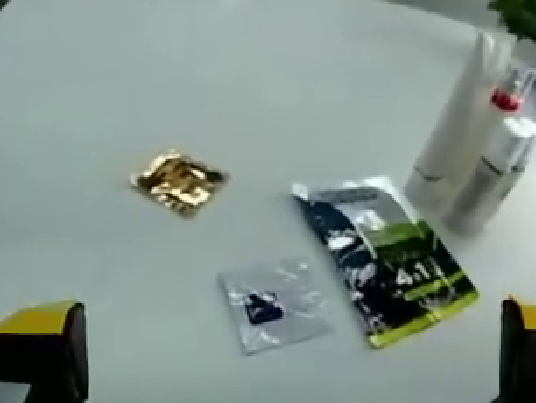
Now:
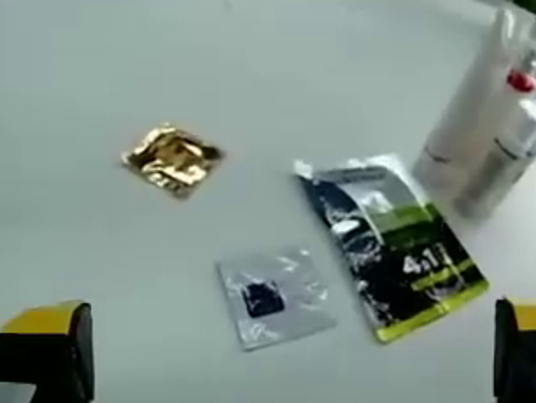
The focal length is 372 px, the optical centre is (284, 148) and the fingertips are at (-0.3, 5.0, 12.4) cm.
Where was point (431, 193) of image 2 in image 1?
[422, 210]
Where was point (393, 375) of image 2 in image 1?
[387, 379]
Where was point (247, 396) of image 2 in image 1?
[248, 397]
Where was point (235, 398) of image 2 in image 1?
[237, 398]
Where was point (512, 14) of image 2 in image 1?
[491, 37]
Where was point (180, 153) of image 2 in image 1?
[186, 177]
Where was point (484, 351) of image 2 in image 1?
[477, 355]
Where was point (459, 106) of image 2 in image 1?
[447, 126]
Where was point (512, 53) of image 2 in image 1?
[495, 74]
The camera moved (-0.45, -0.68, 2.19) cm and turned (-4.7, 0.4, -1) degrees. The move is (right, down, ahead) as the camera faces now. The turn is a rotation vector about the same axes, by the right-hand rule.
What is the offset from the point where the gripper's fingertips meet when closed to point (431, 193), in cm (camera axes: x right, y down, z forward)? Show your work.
In image 1: (422, 210)
Lens distortion: small
Corrected for the turn = (422, 210) rotated by (4.7, -0.4, 1) degrees = (417, 181)
Shift in x = 417 − 431 = -14 px
Pixels from centre = 417 − 284 = 133 px
Depth = (focal length × move right − pixels from centre × move ahead) ÷ shift = (372 × (-0.45) − 133 × 2.19) ÷ (-14) = (-167.4 − 291.27) ÷ (-14) = -458.67 ÷ (-14) = 32.8 cm
Right of the camera ≈ 13.8 cm
Down from the camera ≈ 4.2 cm
Offset = (right, down, depth) − fingertips = (13.8, 4.2, 32.8) − (-0.3, 5.0, 12.4) = (14.1, -0.8, 20.4) cm
Between the fingers? no
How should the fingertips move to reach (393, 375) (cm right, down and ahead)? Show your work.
In image 1: (387, 379)
Lens distortion: noticeable, but triangulation still works here
Corrected for the turn = (387, 379) rotated by (4.7, -0.4, 1) degrees = (376, 340)
Shift in y = 340 − 375 = -35 px
Pixels from centre = 340 − 148 = 192 px
Depth = (focal length × move down − pixels from centre × move ahead) ÷ shift = (372 × (-0.68) − 192 × 2.19) ÷ (-35) = (-252.96 − 420.48) ÷ (-35) = -673.44 ÷ (-35) = 19.2 cm
Right of the camera ≈ 6.7 cm
Down from the camera ≈ 14.1 cm
Offset = (right, down, depth) − fingertips = (6.7, 14.1, 19.2) − (-0.3, 5.0, 12.4) = (7.0, 9.1, 6.8) cm
Between the fingers? no
